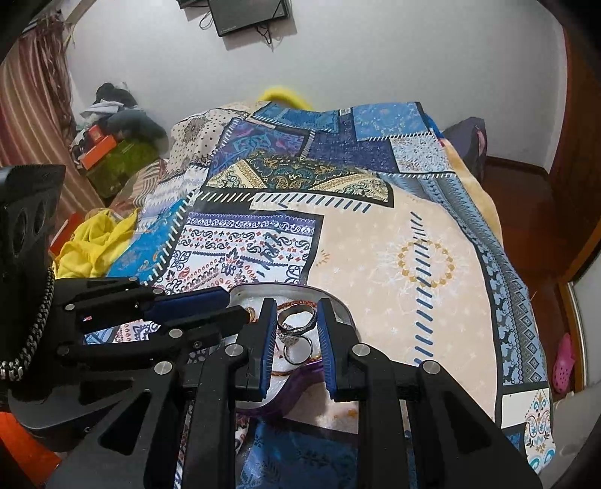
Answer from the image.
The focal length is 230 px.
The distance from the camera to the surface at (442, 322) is 14.1 centimetres.
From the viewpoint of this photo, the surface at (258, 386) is 6.6 centimetres away.
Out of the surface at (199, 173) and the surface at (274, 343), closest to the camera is the surface at (274, 343).
